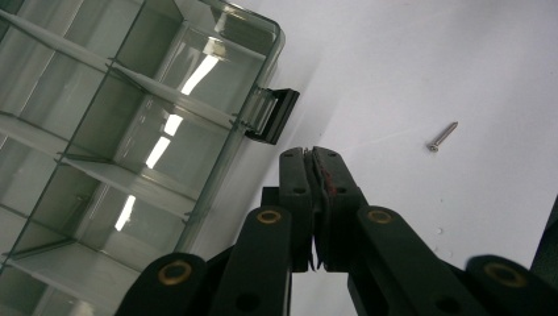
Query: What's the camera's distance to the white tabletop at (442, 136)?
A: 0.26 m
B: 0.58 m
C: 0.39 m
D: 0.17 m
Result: D
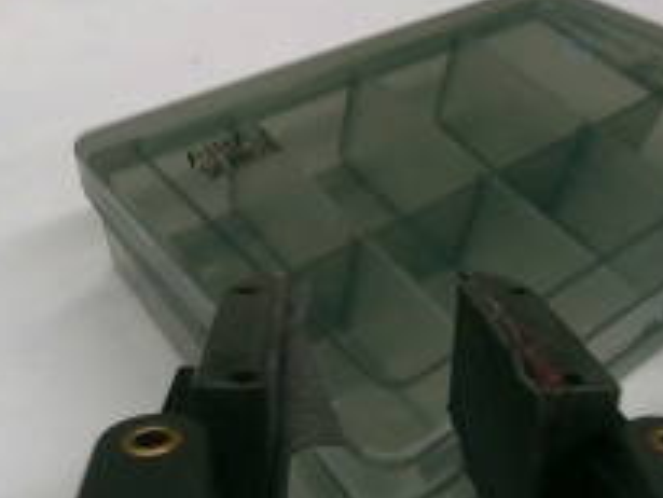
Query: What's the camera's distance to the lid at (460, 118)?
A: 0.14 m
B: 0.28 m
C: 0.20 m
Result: B
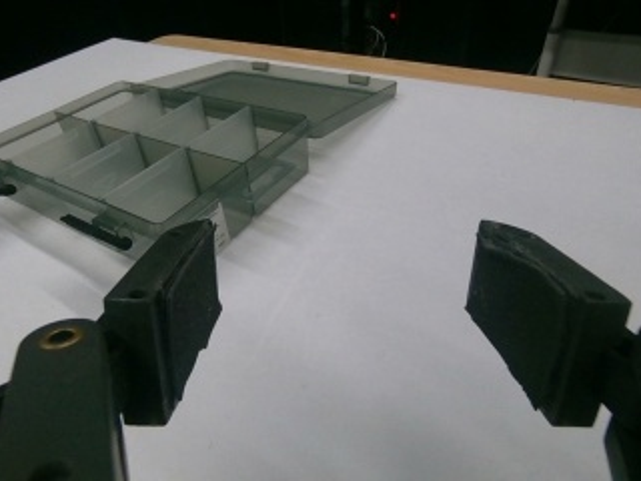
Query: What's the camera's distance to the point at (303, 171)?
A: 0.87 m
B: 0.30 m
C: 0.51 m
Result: B
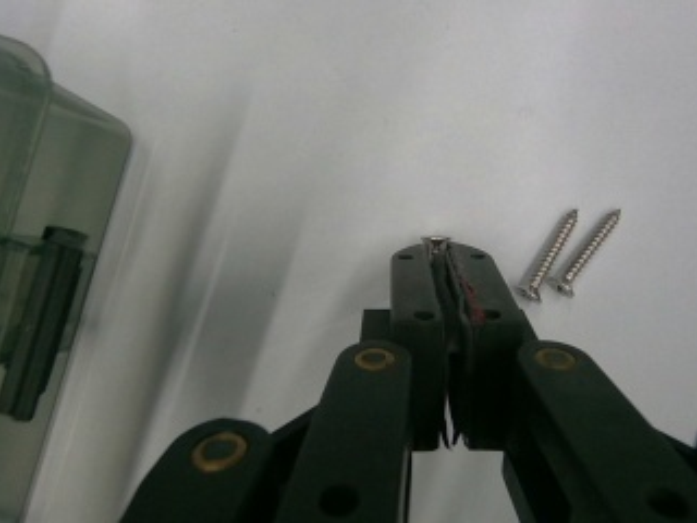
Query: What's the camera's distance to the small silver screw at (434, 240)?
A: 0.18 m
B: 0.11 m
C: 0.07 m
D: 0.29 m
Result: B
